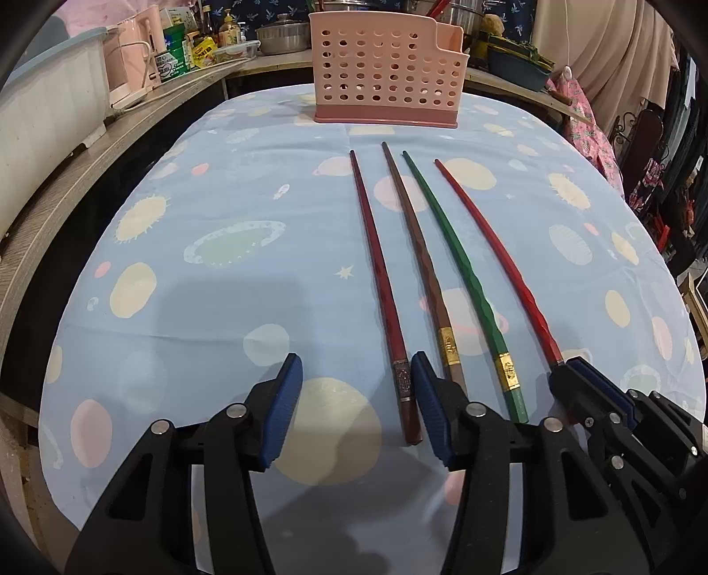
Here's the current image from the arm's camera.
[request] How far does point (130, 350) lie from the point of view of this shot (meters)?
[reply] 0.123 m
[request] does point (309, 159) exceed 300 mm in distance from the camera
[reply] no
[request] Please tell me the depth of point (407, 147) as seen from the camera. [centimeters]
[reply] 24.6 cm
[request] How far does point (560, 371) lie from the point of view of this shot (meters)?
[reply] 0.108 m
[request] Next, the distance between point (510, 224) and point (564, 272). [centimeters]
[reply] 5.8 cm
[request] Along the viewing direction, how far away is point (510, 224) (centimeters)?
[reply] 18.6 cm
